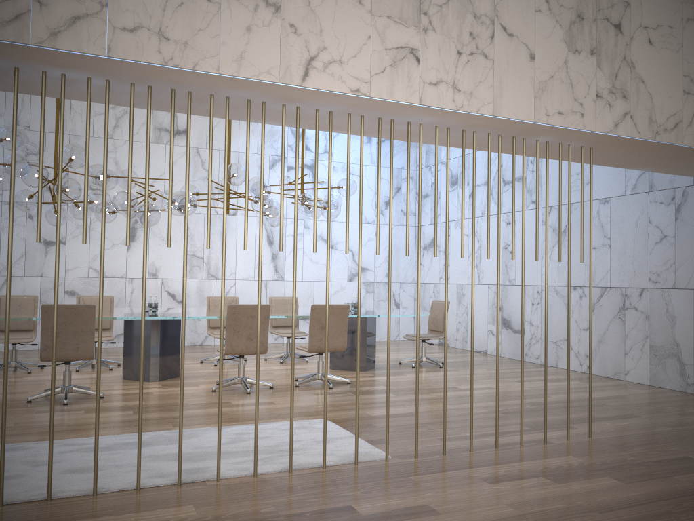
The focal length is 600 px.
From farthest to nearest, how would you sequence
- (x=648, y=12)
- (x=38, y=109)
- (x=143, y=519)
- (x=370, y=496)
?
1. (x=38, y=109)
2. (x=648, y=12)
3. (x=370, y=496)
4. (x=143, y=519)

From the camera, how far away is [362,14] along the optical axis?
398 cm

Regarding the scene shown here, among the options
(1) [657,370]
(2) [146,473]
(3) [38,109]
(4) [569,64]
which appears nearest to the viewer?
(2) [146,473]

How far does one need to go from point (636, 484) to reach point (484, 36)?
3.23 m

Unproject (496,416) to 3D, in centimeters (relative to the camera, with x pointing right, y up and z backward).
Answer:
(116, -121, -467)

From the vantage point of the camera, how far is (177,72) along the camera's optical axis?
11.8 ft

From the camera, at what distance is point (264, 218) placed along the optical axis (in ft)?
26.1

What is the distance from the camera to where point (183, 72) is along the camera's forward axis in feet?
11.8

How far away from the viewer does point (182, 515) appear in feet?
10.6

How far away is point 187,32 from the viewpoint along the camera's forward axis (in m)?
3.51

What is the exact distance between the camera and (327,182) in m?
12.5

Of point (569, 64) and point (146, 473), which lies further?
point (569, 64)

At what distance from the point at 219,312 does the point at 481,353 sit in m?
5.27

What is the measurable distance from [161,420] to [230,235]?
658cm

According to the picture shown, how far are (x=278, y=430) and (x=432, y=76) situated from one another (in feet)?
10.0

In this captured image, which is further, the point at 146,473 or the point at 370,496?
the point at 146,473

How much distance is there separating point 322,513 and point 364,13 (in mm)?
3110

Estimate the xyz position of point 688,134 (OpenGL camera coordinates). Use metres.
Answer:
(2.97, 1.09, -5.22)

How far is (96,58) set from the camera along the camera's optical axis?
3.37 meters

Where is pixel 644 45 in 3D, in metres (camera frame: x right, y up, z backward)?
(2.48, 1.80, -5.02)

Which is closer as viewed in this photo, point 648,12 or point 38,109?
point 648,12

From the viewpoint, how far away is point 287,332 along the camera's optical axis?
9380mm

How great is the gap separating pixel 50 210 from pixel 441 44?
18.8ft
